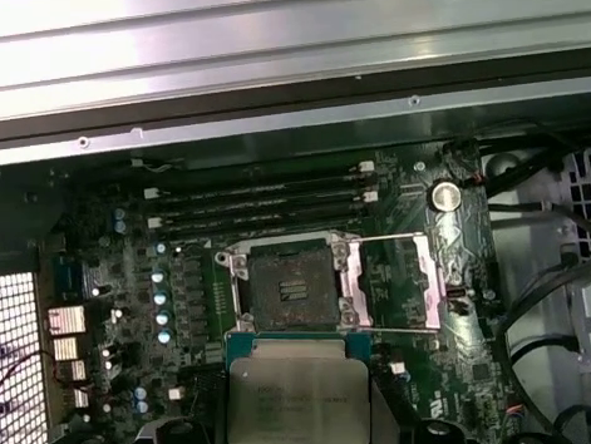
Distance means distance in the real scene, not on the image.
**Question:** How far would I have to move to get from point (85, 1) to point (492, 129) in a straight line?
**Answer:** Roughly 31.6 cm.

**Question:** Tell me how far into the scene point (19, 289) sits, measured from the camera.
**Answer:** Around 29.0 cm.

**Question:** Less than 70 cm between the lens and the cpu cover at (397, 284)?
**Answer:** yes

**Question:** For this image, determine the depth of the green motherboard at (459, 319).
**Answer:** The camera is 35.4 cm from the green motherboard at (459, 319).

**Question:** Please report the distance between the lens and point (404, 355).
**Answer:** Roughly 35.2 cm from the viewpoint.

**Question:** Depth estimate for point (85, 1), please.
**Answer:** Somewhere near 36.9 cm.

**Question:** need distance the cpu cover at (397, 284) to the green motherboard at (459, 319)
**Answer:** Close to 5.0 cm.

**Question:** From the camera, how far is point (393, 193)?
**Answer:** The camera is 35.4 cm from point (393, 193).

